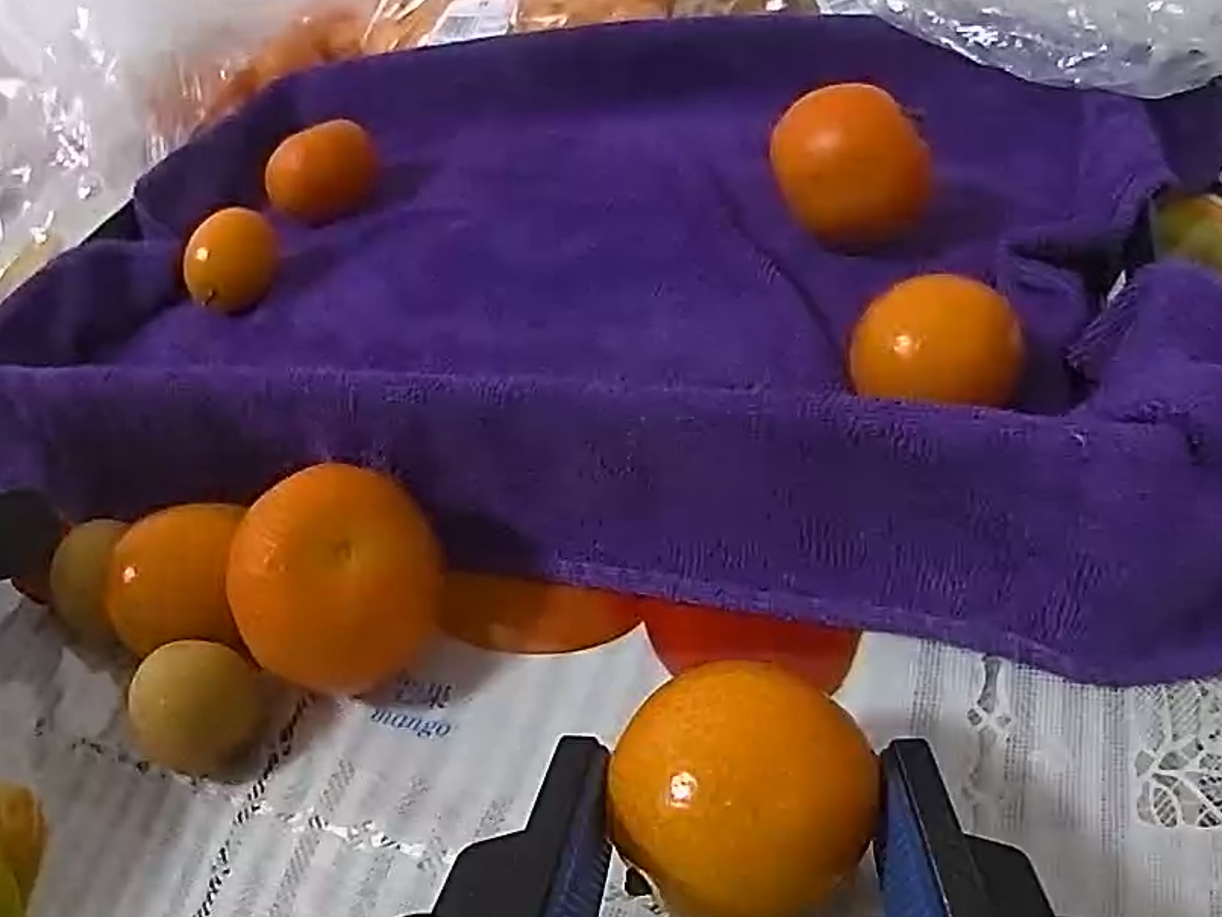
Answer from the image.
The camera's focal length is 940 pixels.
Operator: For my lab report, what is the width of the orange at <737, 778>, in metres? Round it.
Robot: 0.03
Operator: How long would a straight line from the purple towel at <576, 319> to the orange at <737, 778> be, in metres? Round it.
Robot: 0.15
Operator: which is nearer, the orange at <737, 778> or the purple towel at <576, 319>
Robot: orange
